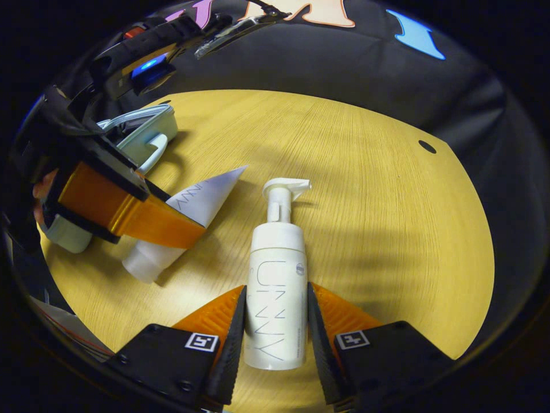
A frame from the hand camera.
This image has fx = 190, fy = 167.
(1) How far apart are the white pump bottle at pixel column 277, row 275 and the tube at pixel column 203, row 198 in real space, point to point in metres?
Solution: 0.104 meters
(2) Is the separation between the point at column 282, row 96 and the camera under 0.3 meters? (yes/no)
Solution: No
(3) From where this photo was taken, how far away is the suitcase at pixel column 145, row 129 in metres?
Solution: 0.200 meters
(4) What's the camera's distance to the white pump bottle at pixel column 277, row 275 in metres?
Solution: 0.115 meters
(5) Which of the point at column 376, row 303 or the point at column 243, row 137 is the shorter distance from the camera?
Solution: The point at column 376, row 303
